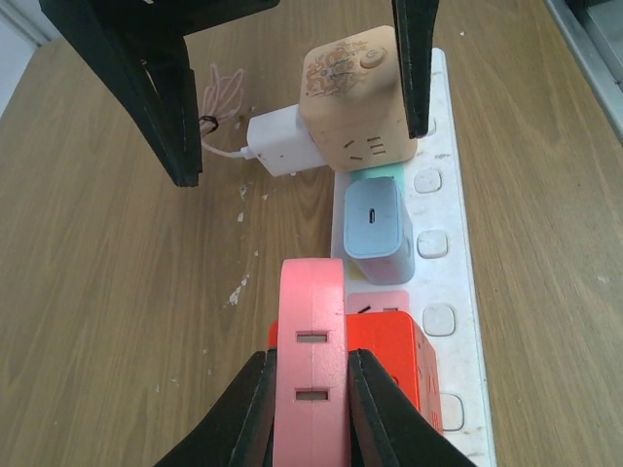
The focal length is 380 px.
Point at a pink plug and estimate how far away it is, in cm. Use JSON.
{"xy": [310, 322], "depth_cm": 8.9}
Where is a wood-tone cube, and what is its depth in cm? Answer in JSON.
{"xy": [355, 92], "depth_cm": 19.8}
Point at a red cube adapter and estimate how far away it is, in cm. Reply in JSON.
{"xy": [389, 355], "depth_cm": 13.2}
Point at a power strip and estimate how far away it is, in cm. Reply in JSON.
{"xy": [458, 293], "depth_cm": 19.3}
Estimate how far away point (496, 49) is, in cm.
29.2
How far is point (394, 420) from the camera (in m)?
0.060
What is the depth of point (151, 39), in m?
0.157
